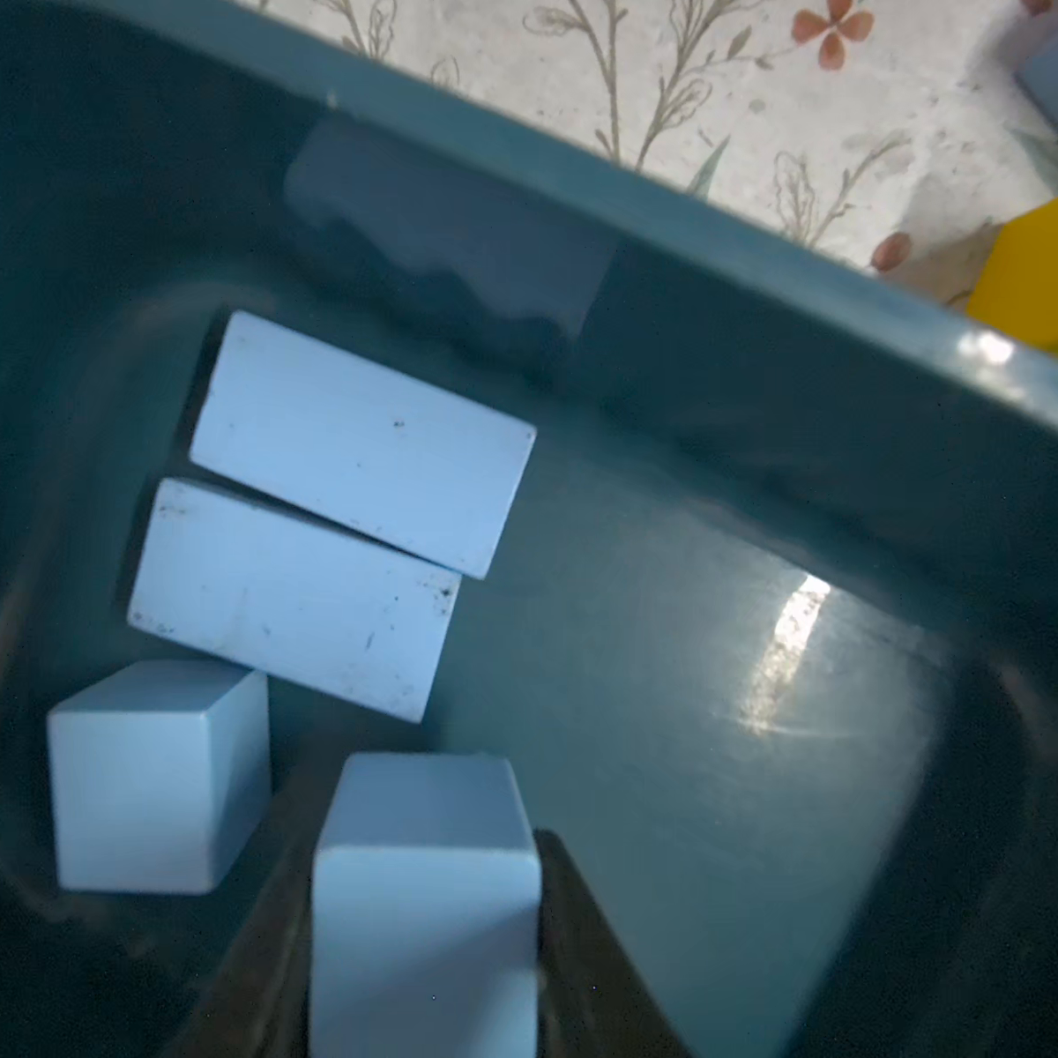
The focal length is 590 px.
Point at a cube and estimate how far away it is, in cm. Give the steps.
Location: (426, 872)
Edge pixels: (312, 905), (537, 908)
Size in the image = √((537 - 312)² + (908 - 905)²) = 225 px
Physical size ≈ 2.8 cm
Depth = focal length × physical size / size in the image = 590 × 2.8 / 225 = 7.3 cm
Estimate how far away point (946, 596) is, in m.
0.11
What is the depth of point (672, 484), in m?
0.11
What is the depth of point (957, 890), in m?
0.12
